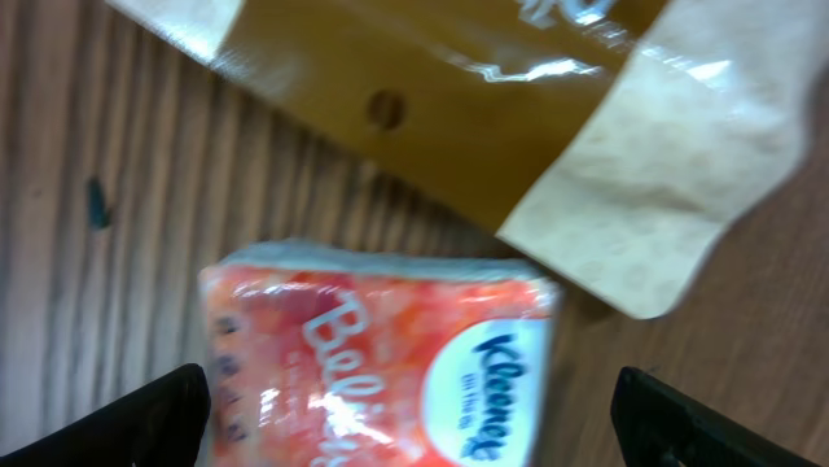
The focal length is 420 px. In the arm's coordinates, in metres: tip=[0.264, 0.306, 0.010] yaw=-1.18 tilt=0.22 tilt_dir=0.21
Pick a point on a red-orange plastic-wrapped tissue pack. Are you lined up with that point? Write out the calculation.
Red-orange plastic-wrapped tissue pack: pixel (381, 349)
Going straight down, the gripper lands at: (409, 386)
Error right in the image ≈ -0.006 m
Error up in the image ≈ 0.013 m
Image right, in the arm's axes = (cos(yaw), sin(yaw)) = (cos(-1.18), sin(-1.18)) = (0.381, -0.925)
Image up, in the arm's axes = (-sin(yaw), cos(yaw)) = (0.925, 0.381)
Move = error right × image right + error up × image up = -0.006 × (0.381, -0.925) + 0.013 × (0.925, 0.381) = (0.010, 0.011) m
New position = tip + move = (0.264, 0.306) + (0.010, 0.011) = (0.274, 0.317) m
Length of the move = √(0.010² + 0.011²) = 0.015 m
Lined up (within 0.02 m)? 0.015 < 0.02, so yes
